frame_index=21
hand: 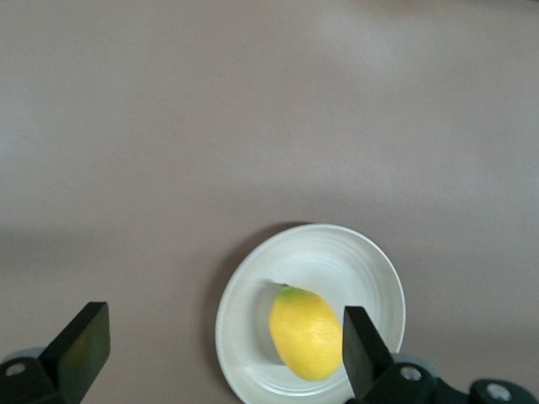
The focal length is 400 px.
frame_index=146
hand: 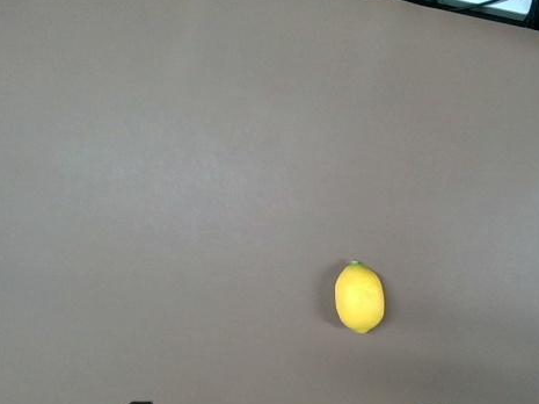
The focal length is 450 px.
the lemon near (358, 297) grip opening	6 centimeters
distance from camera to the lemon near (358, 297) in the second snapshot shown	56 centimeters
